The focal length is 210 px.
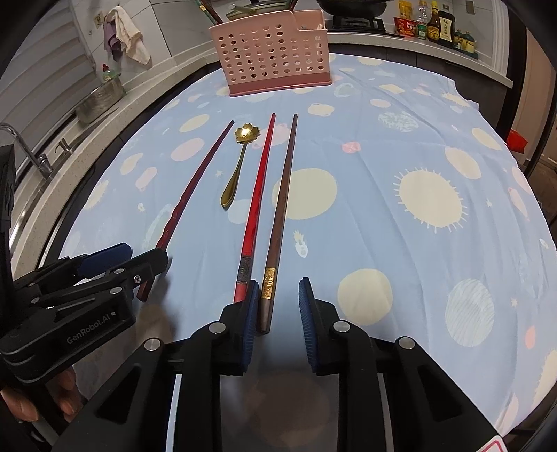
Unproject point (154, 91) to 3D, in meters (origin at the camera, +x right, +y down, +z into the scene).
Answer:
(-0.338, -0.383, 0.412)

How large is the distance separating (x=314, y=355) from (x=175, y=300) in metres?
0.11

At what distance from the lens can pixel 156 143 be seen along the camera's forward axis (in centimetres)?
28.2

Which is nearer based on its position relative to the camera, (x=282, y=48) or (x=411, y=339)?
(x=411, y=339)

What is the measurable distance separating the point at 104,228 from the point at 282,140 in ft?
0.77

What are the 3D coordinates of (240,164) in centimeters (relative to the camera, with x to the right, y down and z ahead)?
(-3.8, -6.7, 19.9)

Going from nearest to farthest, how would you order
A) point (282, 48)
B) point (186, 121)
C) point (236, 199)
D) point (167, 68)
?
point (236, 199) → point (282, 48) → point (186, 121) → point (167, 68)

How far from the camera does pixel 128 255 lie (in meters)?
0.16

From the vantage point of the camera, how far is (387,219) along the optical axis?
139 mm

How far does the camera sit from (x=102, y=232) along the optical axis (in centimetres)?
19.6

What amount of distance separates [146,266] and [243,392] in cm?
9.9

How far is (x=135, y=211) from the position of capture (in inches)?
7.81

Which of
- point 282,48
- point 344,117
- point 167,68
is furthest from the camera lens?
point 167,68

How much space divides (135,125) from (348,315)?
57.7cm

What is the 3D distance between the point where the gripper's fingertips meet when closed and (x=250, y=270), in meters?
0.03

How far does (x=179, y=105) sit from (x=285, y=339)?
18.36 inches

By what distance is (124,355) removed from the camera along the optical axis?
11.3 cm

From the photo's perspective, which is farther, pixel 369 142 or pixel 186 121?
pixel 186 121

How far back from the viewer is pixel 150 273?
12.5 cm

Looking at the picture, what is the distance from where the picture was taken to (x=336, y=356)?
0.07 m

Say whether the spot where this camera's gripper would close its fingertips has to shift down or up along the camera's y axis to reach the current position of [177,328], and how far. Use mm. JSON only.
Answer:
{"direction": "down", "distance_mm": 26}

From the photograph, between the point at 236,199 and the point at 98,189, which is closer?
the point at 236,199

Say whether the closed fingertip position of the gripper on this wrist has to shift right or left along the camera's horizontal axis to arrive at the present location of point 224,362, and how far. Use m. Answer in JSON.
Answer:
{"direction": "left", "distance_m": 0.020}

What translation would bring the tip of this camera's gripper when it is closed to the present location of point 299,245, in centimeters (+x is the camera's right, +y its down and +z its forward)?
(1.2, -2.9, 1.2)

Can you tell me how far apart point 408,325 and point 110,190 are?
0.38 meters

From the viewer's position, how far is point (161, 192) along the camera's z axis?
0.20 metres

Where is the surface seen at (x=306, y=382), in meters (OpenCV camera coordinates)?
(0.014, 0.079, 0.094)
